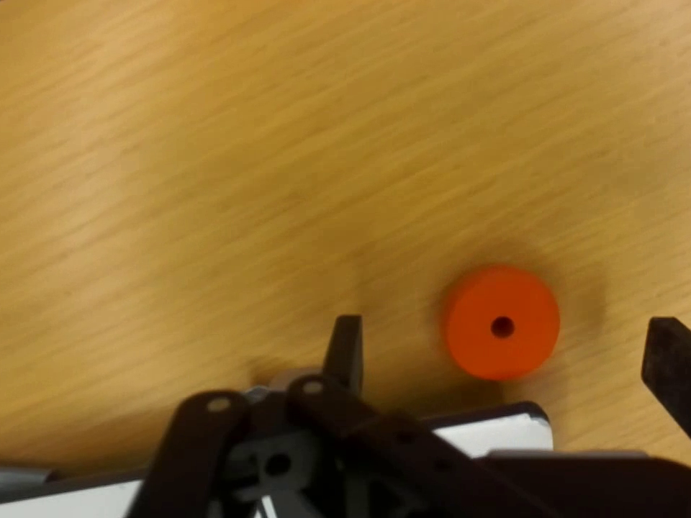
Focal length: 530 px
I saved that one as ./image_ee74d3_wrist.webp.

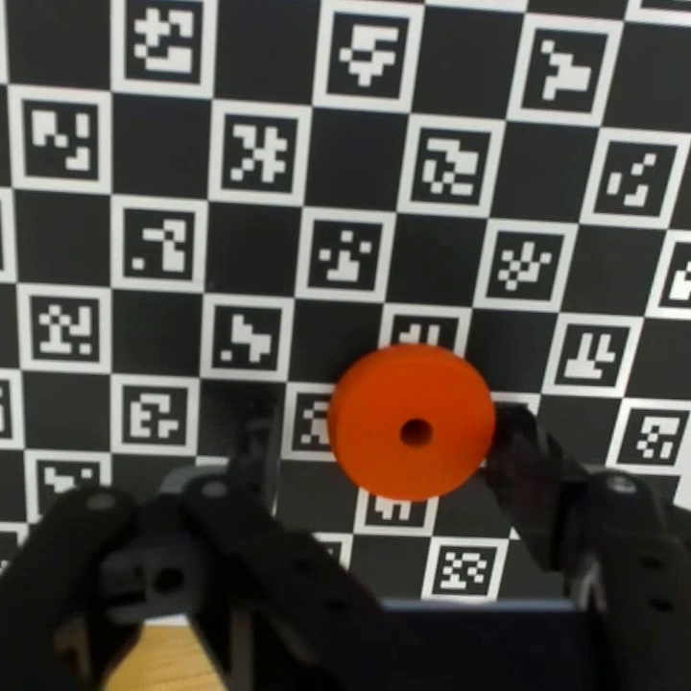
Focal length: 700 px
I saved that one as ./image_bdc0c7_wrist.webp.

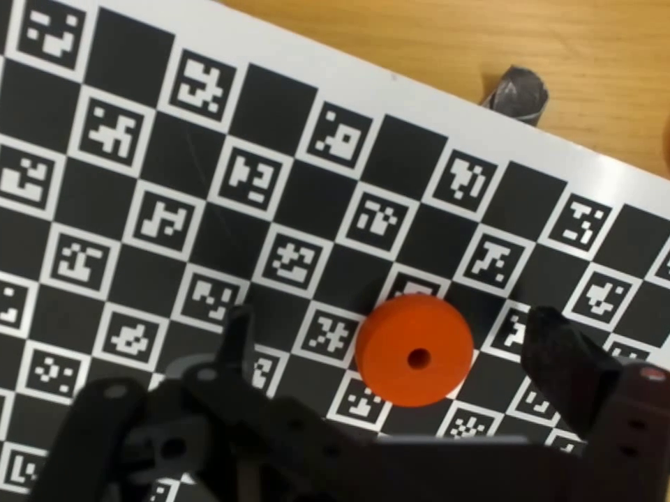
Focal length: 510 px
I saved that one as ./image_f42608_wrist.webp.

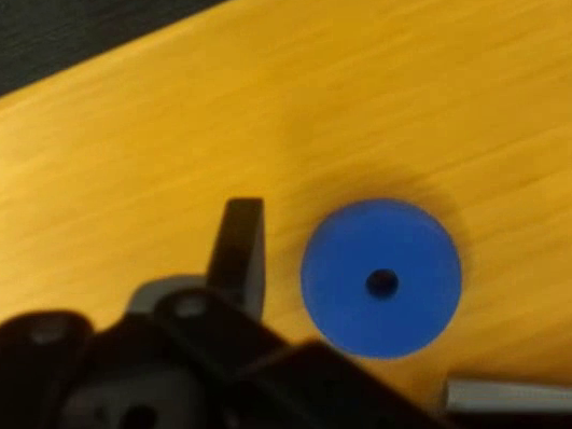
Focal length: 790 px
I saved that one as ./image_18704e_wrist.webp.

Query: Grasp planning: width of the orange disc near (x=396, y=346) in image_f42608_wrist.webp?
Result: 3.7 cm
